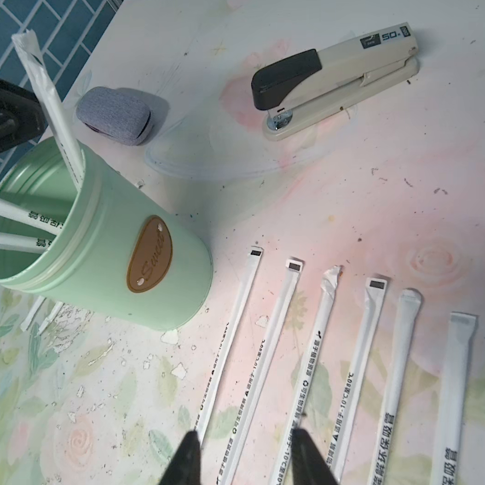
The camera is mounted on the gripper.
- is it lined up with the brown oval label within 3 centimetres or not
- No.
- Suppose you drive the end effector forward by 9 centimetres. Would you still come up short of the brown oval label?
- Yes.
